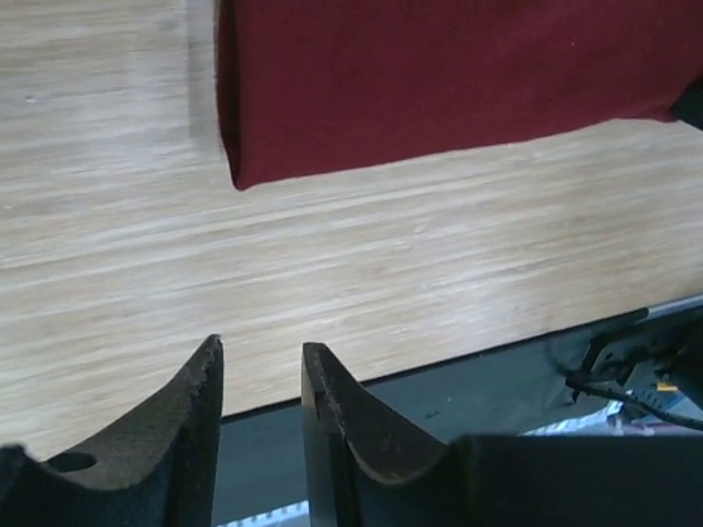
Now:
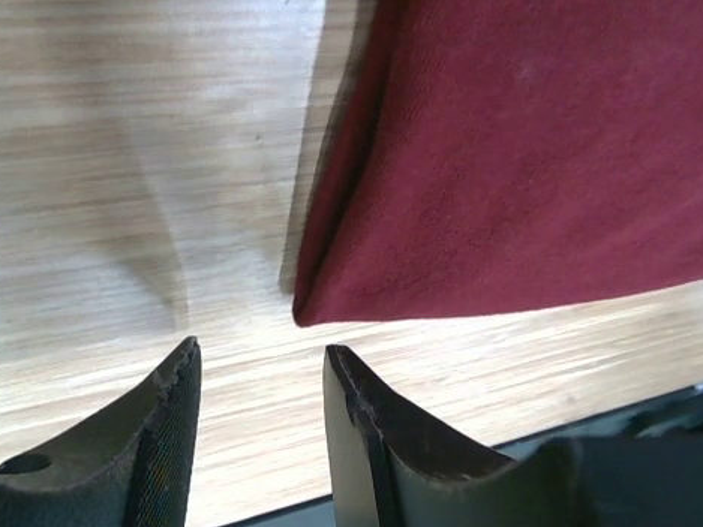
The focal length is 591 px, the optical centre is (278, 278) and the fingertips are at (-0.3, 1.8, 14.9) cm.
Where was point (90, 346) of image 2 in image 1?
[105, 206]
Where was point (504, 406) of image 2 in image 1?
[453, 307]
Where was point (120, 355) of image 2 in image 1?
[126, 215]
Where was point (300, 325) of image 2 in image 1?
[242, 190]
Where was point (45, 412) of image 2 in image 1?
[79, 264]
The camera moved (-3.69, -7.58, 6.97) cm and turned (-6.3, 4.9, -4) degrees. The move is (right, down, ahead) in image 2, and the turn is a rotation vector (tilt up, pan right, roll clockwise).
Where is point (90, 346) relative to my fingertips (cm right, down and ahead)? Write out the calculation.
Same point in image 1: (105, 206)
Lens distortion: small
Corrected for the turn = (105, 206) rotated by (6.3, -4.9, 4) degrees = (52, 121)
Parallax in y = 121 - 346 = -225 px
Pixels from centre = 121 - 278 = -157 px
Depth = (focal length * move down - pixels from centre * move ahead) / parallax = (591 * (-7.58) - (-157) * 6.97) / (-225) = (-4479.78 - (-1094.29)) / (-225) = -3385.49 / (-225) = 15.0 cm
Right of the camera = (x - centre x) * depth / focal length = (90 - 278) * 15.0 / 591 = -4.8 cm
Down from the camera = (y - centre y) * depth / focal length = (346 - 278) * 15.0 / 591 = 1.7 cm
Offset = (right, down, depth) - fingertips = (-4.8, 1.7, 15.0) - (-0.3, 1.8, 14.9) = (-4.5, -0.1, 0.1) cm
Between the fingers? maybe
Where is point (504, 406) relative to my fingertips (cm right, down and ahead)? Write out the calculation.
Same point in image 1: (453, 307)
Lens distortion: small
Corrected for the turn = (453, 307) rotated by (6.3, -4.9, 4) degrees = (399, 252)
Parallax in y = 252 - 406 = -154 px
Pixels from centre = 252 - 278 = -26 px
Depth = (focal length * move down - pixels from centre * move ahead) / parallax = (591 * (-7.58) - (-26) * 6.97) / (-154) = (-4479.78 - (-181.22)) / (-154) = -4298.56 / (-154) = 27.9 cm
Right of the camera = (x - centre x) * depth / focal length = (504 - 278) * 27.9 / 591 = 10.7 cm
Down from the camera = (y - centre y) * depth / focal length = (406 - 278) * 27.9 / 591 = 6.0 cm
Offset = (right, down, depth) - fingertips = (10.7, 6.0, 27.9) - (-0.3, 1.8, 14.9) = (11.0, 4.2, 13.0) cm
Between the fingers? no
